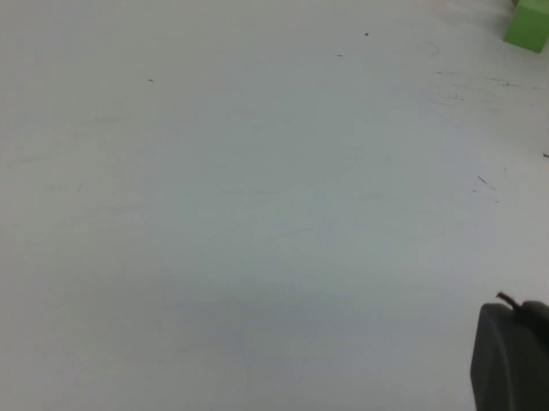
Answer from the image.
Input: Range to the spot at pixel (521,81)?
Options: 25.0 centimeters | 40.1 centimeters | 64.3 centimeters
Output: 40.1 centimeters
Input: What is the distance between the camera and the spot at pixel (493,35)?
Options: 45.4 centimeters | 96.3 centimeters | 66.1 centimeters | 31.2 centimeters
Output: 45.4 centimeters
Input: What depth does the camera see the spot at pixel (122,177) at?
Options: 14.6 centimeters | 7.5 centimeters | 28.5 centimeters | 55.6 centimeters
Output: 28.5 centimeters
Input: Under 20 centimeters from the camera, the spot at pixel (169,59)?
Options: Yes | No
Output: No
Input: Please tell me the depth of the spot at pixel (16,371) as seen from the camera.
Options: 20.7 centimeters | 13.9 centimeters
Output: 20.7 centimeters
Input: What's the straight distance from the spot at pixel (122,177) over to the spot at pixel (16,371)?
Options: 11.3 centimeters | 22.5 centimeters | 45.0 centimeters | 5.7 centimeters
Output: 11.3 centimeters
